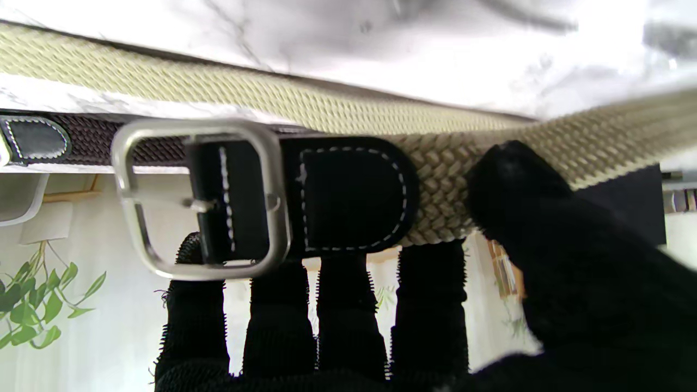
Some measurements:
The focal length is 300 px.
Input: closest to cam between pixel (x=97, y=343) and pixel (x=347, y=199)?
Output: Pixel (x=347, y=199) is closer.
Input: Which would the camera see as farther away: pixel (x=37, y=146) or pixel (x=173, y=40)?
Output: It's pixel (x=37, y=146).
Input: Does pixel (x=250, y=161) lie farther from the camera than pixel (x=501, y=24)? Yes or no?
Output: No
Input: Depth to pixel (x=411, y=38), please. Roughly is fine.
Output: Roughly 0.13 m.
